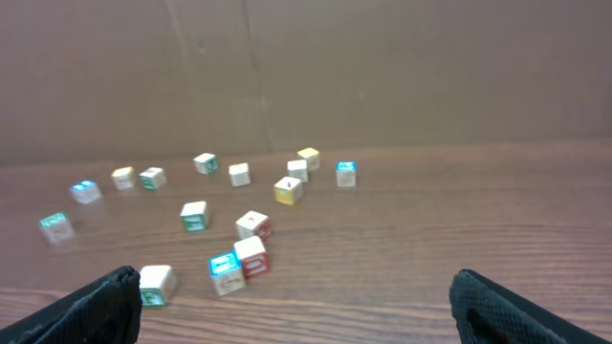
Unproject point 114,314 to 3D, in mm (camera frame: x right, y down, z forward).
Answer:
(-50, 38, 81)

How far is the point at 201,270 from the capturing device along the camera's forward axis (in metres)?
0.37

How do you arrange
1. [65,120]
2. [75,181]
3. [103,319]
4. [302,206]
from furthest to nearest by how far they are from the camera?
[65,120] → [75,181] → [302,206] → [103,319]

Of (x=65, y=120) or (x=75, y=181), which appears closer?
(x=75, y=181)

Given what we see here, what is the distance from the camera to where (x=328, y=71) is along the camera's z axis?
56.1 centimetres

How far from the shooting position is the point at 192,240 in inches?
16.70

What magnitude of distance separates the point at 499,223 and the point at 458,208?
5.1cm

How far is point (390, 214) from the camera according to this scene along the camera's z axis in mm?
425

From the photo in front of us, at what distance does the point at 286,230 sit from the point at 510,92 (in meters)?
0.46

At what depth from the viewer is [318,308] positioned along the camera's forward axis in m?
0.31

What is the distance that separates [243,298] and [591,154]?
59.3cm

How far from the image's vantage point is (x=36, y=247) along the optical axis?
44.7 centimetres

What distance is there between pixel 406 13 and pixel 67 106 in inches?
29.37

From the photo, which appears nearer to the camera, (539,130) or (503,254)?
(503,254)

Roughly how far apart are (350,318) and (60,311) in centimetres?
27.1

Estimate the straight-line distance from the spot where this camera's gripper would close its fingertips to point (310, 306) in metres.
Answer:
0.24

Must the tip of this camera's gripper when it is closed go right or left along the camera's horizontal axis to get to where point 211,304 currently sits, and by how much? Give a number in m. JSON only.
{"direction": "left", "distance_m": 0.096}

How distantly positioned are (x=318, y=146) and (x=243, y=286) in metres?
0.36

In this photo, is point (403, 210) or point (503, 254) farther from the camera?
point (403, 210)

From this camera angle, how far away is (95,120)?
0.71 m

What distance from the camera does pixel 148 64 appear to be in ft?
2.01

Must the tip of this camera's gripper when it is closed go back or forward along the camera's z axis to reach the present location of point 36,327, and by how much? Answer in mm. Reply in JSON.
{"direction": "back", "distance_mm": 35}

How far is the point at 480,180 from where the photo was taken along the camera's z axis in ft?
1.56

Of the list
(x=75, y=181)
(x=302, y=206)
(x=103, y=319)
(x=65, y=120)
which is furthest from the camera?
(x=65, y=120)

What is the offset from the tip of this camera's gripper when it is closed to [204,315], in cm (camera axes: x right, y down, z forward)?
(-10.0, 11.2, 21.8)

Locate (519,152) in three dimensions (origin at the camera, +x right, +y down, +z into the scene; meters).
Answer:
(0.380, -0.032, 0.539)

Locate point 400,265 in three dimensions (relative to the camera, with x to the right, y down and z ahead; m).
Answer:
(0.108, 0.105, 0.343)
